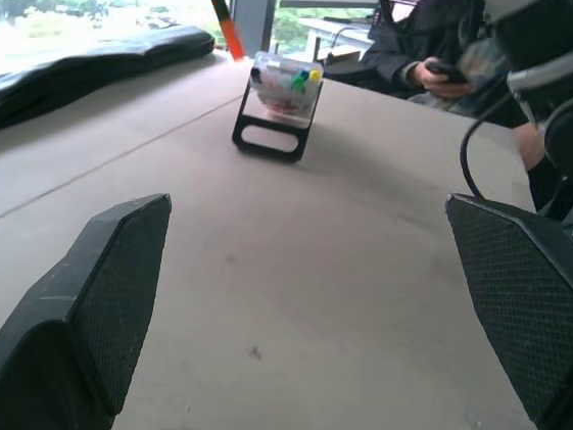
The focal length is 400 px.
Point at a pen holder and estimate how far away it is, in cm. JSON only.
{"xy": [279, 107], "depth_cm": 42.4}
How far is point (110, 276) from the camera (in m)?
0.065
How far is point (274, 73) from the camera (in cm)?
39.5
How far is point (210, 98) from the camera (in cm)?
52.1
